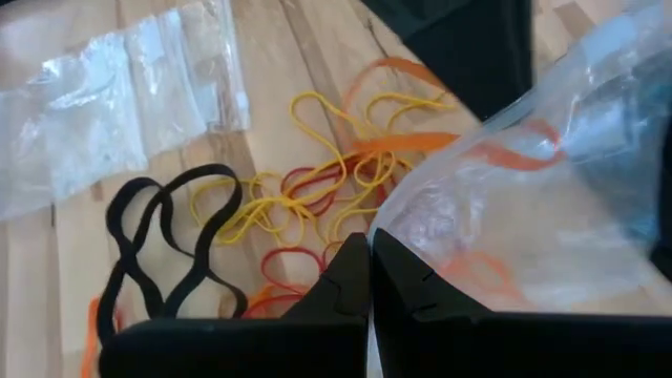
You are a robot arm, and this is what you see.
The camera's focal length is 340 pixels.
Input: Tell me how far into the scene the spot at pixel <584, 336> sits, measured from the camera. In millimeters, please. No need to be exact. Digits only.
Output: 34
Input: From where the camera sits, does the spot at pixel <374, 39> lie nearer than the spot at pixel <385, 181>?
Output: No.
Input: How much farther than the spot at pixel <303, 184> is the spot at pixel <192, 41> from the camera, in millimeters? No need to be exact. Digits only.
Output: 67
